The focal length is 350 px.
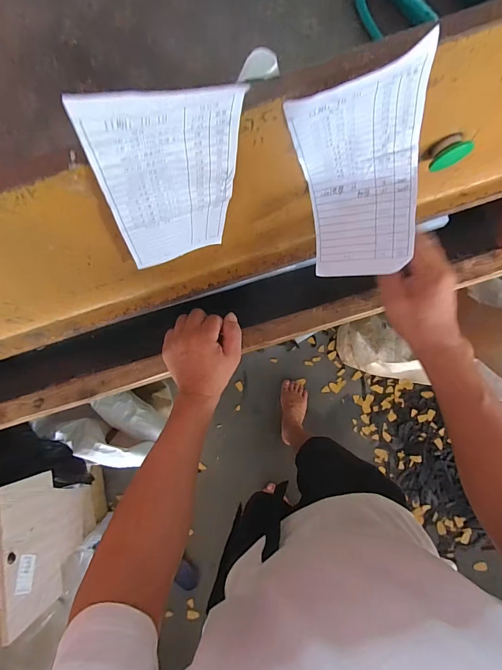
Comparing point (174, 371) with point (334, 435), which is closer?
point (174, 371)

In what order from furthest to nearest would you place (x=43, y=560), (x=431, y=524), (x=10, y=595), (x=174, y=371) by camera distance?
1. (x=431, y=524)
2. (x=43, y=560)
3. (x=10, y=595)
4. (x=174, y=371)

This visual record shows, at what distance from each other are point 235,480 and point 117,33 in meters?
1.353

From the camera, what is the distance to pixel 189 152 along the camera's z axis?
0.233 meters

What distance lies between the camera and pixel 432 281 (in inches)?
14.24

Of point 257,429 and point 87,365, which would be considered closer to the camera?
point 87,365

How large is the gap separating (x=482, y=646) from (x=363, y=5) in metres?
0.430

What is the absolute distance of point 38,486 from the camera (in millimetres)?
851

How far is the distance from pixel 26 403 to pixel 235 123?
0.504 m

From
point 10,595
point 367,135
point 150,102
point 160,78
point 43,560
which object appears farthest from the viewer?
point 43,560

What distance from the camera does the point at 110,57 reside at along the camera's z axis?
24.4 cm

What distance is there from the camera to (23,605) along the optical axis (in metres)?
0.746

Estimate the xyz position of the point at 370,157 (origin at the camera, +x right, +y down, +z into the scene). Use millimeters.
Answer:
(101, -149, 295)

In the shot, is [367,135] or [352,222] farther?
[352,222]

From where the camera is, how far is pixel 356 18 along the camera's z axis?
0.787ft

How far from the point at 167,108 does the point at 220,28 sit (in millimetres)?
102

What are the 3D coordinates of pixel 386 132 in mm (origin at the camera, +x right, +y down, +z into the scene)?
(105, -157, 272)

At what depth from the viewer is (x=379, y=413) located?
136.2 cm

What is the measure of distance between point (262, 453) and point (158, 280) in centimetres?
106.1

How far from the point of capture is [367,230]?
33.3cm

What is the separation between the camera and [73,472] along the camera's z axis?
0.977m

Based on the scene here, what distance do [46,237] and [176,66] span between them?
0.532 ft

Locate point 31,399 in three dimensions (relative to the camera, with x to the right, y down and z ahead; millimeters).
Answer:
(-329, 97, 526)
